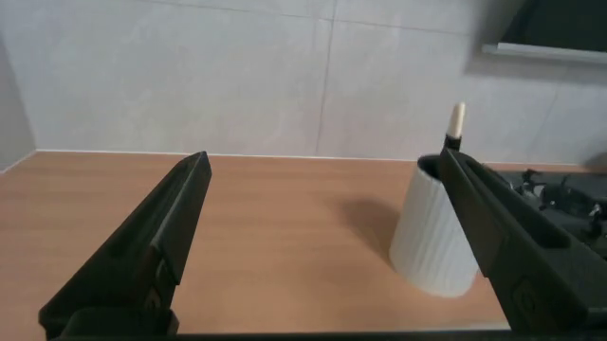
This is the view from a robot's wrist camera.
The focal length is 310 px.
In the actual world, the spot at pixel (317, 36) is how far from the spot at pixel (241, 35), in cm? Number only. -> 20.0
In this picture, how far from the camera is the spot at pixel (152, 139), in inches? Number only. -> 34.7
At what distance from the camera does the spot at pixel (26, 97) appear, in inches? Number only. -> 30.5
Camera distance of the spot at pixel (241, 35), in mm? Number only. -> 791
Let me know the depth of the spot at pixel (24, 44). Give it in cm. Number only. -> 72.2
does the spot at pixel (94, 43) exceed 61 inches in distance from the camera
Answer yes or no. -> no
